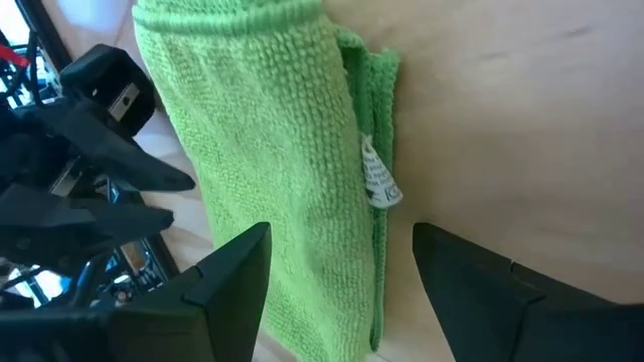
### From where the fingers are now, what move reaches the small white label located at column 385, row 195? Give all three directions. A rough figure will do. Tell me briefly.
Head 1 cm to the right, 2 cm up and 1 cm back.

